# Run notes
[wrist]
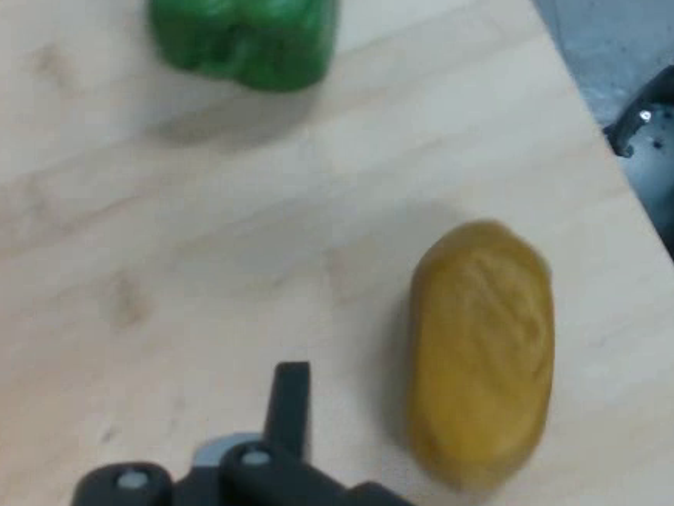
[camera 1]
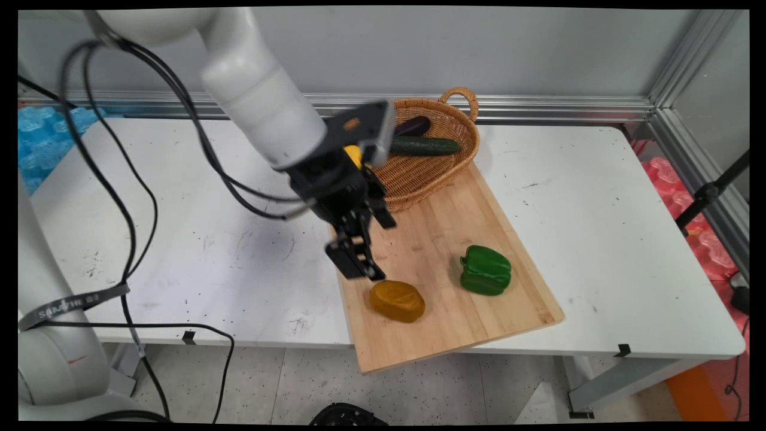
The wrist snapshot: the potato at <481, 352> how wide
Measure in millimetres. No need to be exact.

46

